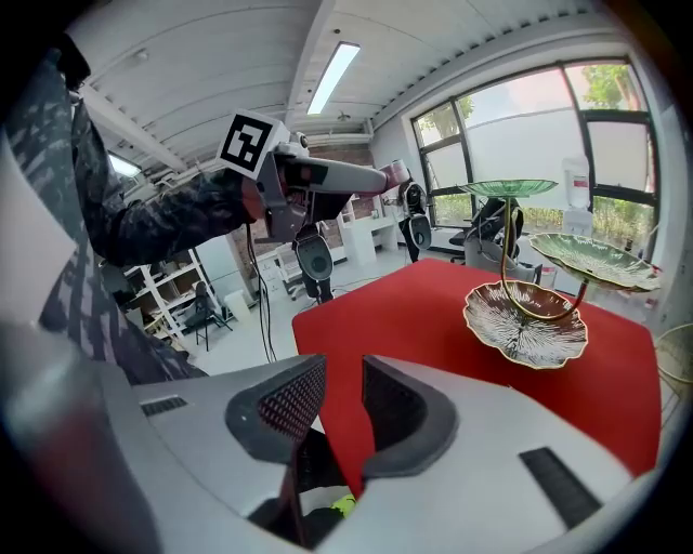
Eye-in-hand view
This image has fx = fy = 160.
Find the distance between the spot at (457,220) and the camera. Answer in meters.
About 2.63 meters
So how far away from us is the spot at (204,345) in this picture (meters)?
About 1.79 meters
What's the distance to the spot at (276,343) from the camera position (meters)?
About 1.63 meters
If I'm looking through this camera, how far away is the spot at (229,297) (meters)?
About 2.20 meters
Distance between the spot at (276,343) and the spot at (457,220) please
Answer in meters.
About 3.50 meters
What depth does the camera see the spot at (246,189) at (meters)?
About 0.16 meters
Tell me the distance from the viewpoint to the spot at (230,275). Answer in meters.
About 2.34 meters
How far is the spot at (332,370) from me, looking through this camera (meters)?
About 0.29 meters
